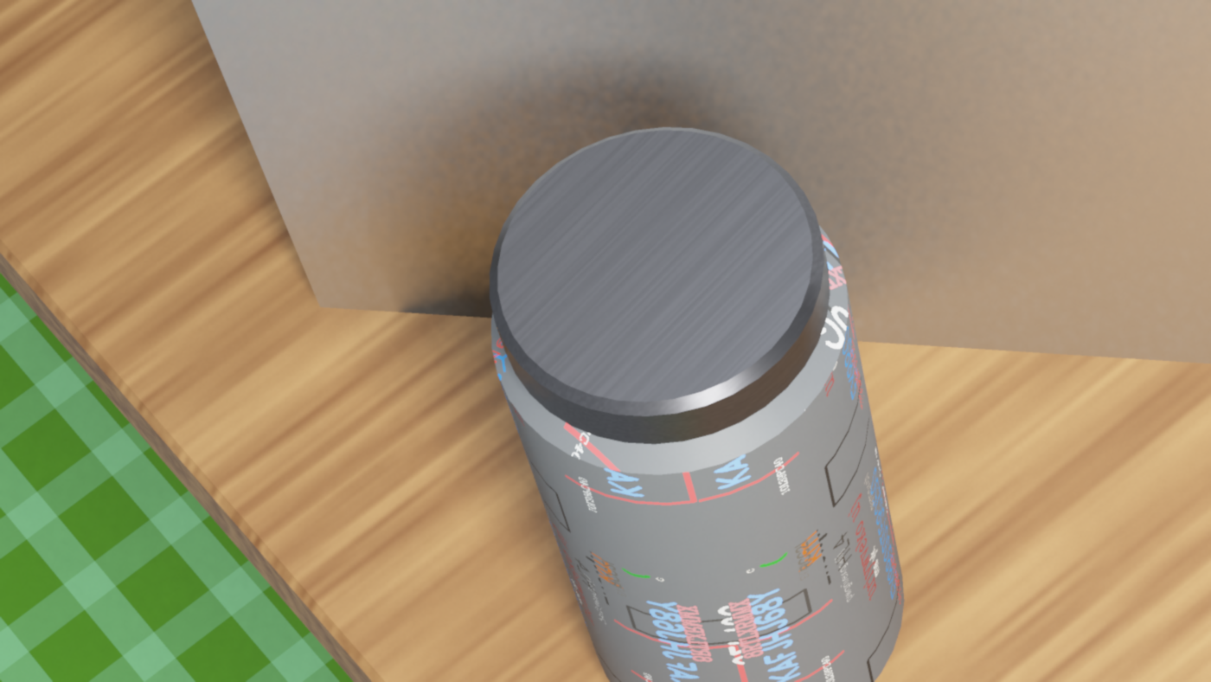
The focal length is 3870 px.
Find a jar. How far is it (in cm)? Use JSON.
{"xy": [697, 414], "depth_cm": 73.5}
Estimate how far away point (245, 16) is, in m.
0.832
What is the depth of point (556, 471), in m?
0.766
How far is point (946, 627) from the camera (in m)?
0.869
